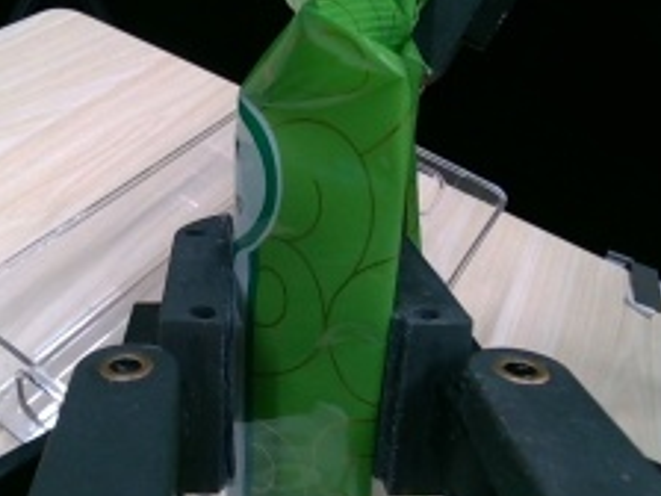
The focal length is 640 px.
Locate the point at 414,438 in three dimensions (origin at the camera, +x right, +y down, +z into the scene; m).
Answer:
(0.011, 0.026, 0.087)

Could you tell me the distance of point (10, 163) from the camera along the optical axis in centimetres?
40.3

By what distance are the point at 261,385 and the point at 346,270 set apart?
2.0 cm

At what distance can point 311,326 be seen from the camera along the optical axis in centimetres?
8.4

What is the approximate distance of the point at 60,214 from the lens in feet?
1.258

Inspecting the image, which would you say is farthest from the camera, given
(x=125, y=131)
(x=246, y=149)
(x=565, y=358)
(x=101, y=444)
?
(x=125, y=131)

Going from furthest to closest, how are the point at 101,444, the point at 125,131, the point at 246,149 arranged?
the point at 125,131 > the point at 246,149 > the point at 101,444

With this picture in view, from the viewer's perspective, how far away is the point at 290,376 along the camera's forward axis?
8.6 cm

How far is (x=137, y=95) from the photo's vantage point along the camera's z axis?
1.630ft

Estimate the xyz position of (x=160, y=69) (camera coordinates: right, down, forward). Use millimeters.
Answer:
(-144, -151, 534)

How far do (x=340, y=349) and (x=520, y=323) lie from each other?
366 millimetres

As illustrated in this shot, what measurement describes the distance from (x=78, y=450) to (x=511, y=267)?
0.437 meters

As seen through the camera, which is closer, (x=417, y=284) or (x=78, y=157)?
(x=417, y=284)

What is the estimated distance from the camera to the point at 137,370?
0.072 meters

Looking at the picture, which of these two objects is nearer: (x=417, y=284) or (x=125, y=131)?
(x=417, y=284)

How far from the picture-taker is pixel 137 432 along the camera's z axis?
61mm

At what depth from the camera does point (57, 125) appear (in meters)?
0.444

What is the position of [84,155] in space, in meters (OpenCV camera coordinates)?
(-0.171, -0.065, 0.429)

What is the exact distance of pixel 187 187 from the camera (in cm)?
43.4

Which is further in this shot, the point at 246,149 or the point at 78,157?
the point at 78,157

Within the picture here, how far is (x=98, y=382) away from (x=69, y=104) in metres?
0.448

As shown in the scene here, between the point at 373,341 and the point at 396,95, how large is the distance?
3.1 cm

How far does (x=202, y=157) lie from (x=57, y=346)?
0.193 metres
